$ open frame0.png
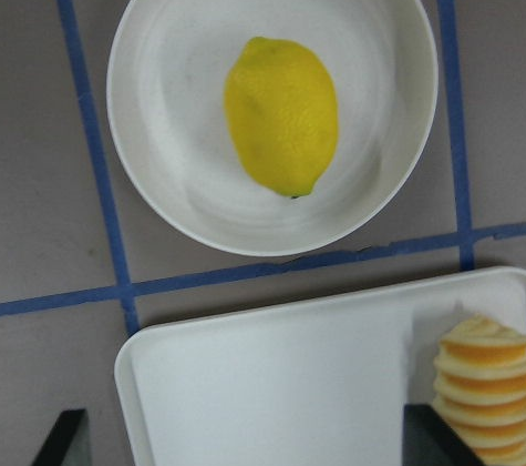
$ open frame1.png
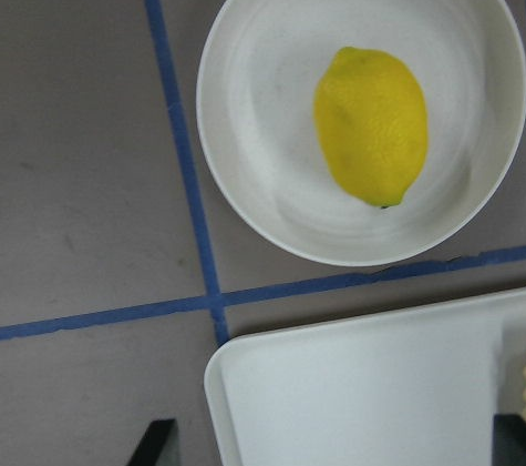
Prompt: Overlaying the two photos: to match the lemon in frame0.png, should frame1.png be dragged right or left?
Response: Left.

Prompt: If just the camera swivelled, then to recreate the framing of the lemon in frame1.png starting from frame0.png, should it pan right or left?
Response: Left.

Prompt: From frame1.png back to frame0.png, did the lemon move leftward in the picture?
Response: Yes.

